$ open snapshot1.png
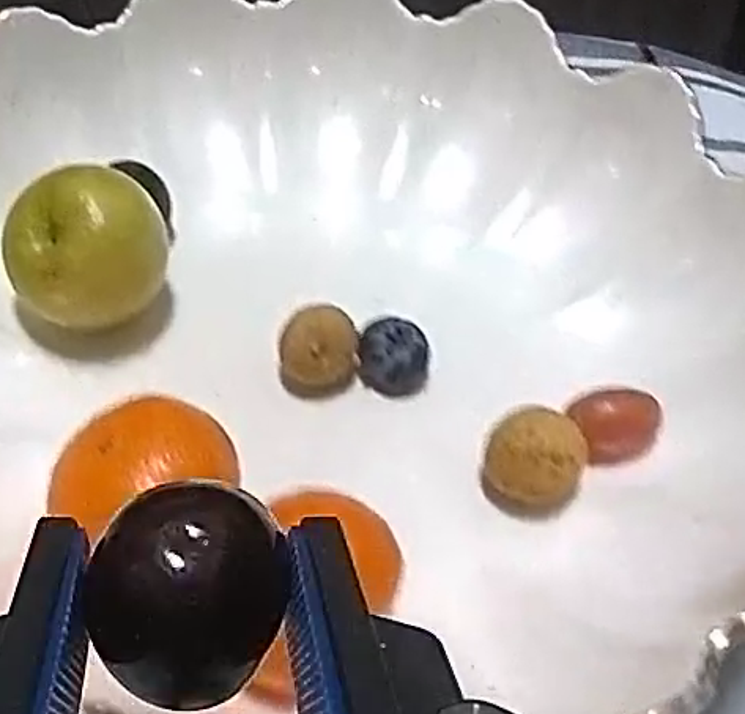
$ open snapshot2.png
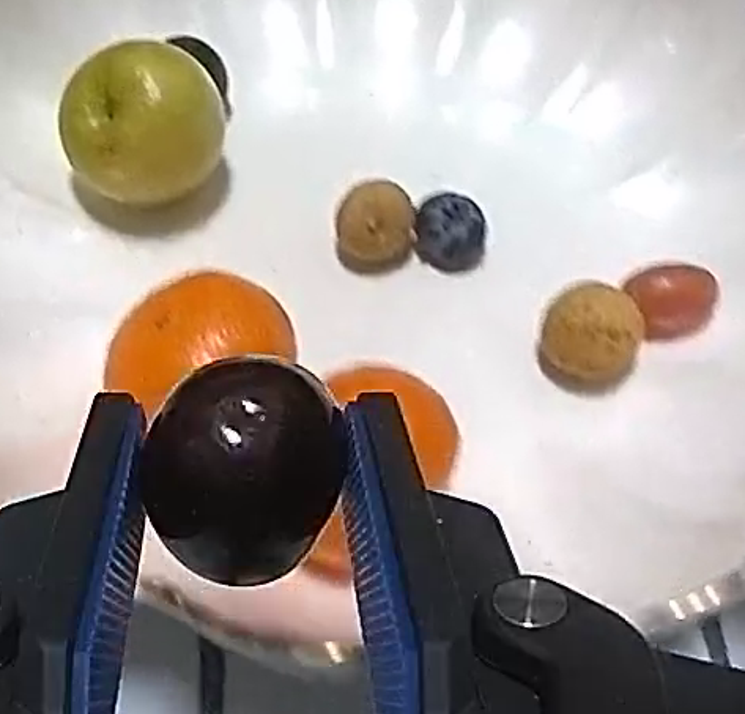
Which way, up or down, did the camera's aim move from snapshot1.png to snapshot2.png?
down
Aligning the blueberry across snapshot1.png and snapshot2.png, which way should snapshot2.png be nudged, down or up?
down
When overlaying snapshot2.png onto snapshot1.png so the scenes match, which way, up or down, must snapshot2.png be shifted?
down
